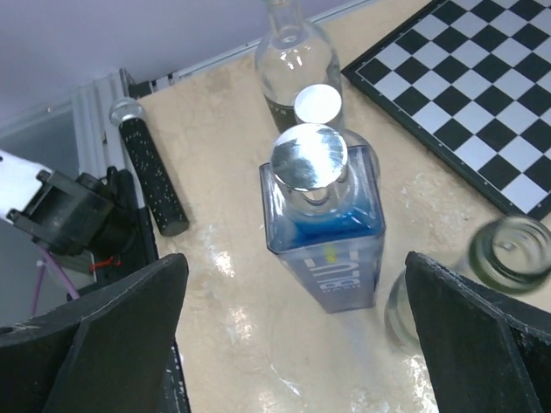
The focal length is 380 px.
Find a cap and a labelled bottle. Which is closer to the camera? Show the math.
Cap: pixel (310, 150), depth ≈ 16.2 cm
Labelled bottle: pixel (324, 223), depth ≈ 18.7 cm
Comparison: 16.2 < 18.7
Closer to the camera: cap
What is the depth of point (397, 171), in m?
0.49
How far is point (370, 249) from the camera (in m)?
0.21
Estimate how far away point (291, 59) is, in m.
0.38
